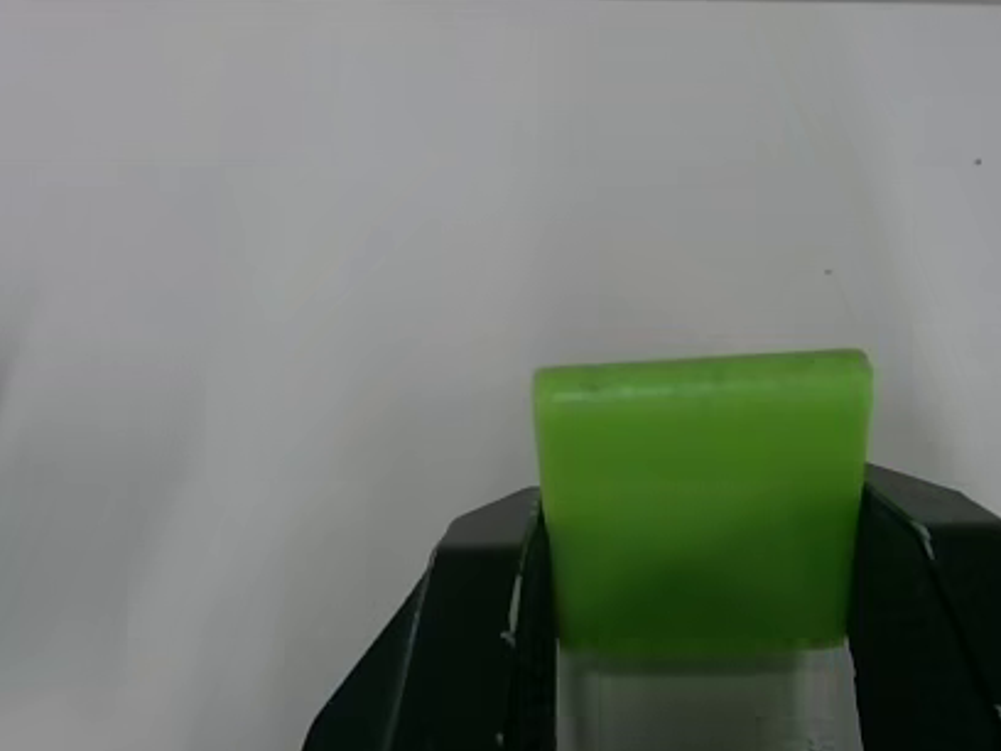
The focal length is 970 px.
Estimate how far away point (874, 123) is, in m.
0.160
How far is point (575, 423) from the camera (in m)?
0.083
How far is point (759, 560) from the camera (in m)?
0.088
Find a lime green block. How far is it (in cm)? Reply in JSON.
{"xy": [700, 479], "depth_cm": 8.4}
